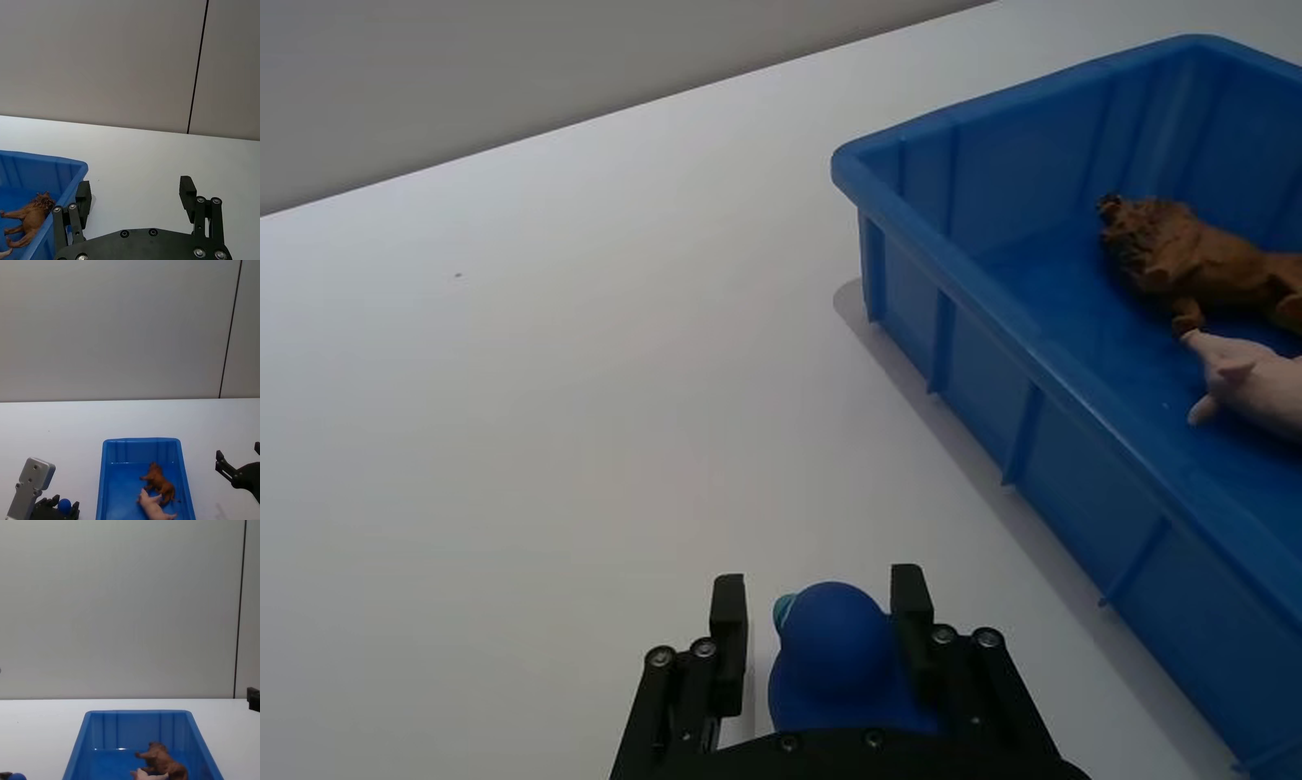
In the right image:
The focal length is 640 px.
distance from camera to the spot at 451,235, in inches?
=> ~12.8 in
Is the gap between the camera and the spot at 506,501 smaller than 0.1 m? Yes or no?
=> no
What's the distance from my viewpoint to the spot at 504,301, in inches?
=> ~11.3 in
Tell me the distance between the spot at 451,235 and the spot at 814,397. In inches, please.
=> ~8.4 in
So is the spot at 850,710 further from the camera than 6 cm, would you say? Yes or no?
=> yes
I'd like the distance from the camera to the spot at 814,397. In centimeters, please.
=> ~24.8 cm
